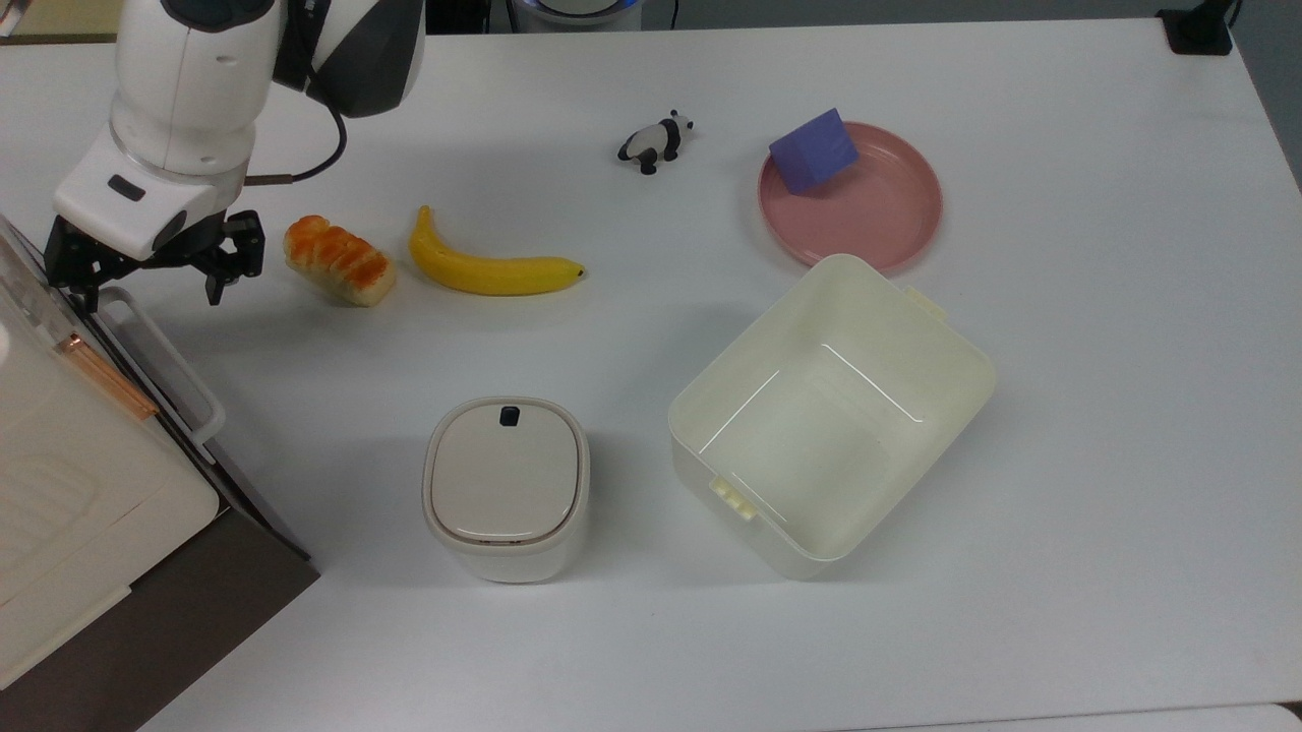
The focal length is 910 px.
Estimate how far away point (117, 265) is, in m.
0.685
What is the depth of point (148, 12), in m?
0.501
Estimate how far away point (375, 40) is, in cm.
61.1
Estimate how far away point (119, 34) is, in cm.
52.5
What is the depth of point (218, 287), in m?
0.768
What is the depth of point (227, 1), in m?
0.509
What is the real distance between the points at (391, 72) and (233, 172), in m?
0.126
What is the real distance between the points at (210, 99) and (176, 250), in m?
0.167
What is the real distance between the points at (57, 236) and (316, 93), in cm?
22.3
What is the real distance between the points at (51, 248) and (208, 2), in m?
0.288
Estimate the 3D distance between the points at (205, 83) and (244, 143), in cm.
7.7
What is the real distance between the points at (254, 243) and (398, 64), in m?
0.209
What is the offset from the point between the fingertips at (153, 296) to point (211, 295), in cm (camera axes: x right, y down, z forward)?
4.0, -0.2, 1.9
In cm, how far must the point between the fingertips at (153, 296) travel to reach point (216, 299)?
4.8
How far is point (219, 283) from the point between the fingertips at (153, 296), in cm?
5.7
